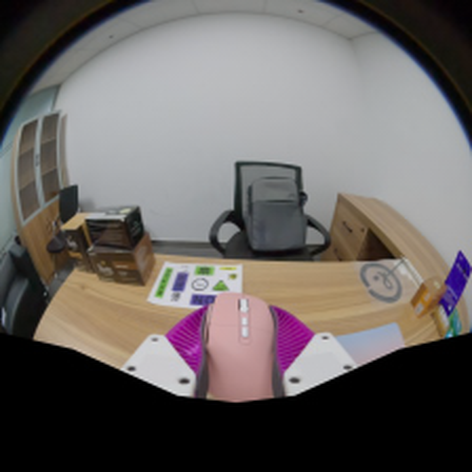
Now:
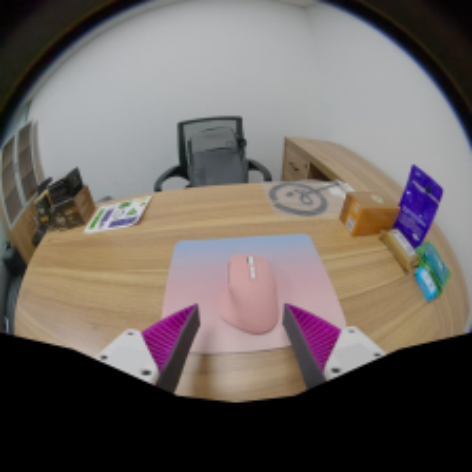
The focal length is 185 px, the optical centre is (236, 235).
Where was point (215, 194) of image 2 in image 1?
[315, 276]
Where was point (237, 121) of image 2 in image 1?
[296, 170]
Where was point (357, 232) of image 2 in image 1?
[421, 314]
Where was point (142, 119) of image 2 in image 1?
[189, 147]
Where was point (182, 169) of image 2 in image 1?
[235, 215]
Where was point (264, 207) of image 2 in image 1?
[362, 295]
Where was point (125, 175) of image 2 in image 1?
[163, 205]
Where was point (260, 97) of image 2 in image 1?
[313, 145]
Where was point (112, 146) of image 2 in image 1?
[152, 170]
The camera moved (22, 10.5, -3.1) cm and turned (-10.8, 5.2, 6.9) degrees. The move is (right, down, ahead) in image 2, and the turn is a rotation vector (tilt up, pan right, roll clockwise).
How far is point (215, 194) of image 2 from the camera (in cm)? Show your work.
In image 1: (315, 276)
Lens distortion: too large to triangulate
Depth: about 48.3 cm
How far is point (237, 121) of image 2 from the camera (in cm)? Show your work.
In image 1: (296, 170)
Lens distortion: too large to triangulate
Depth: about 104.5 cm
